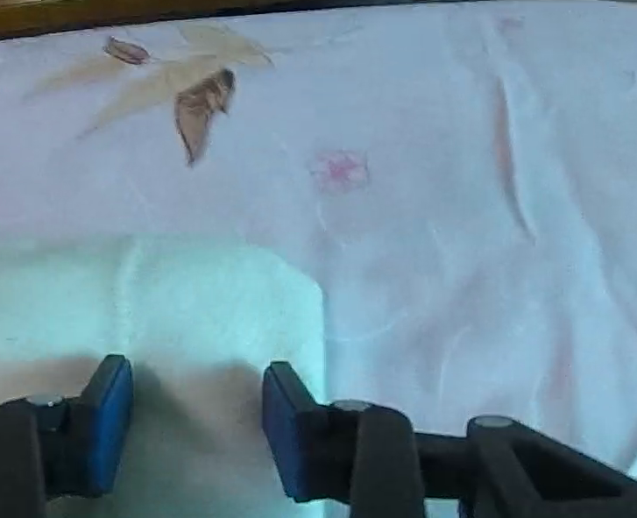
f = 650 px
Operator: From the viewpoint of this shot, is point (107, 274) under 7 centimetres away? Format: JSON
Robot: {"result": false}
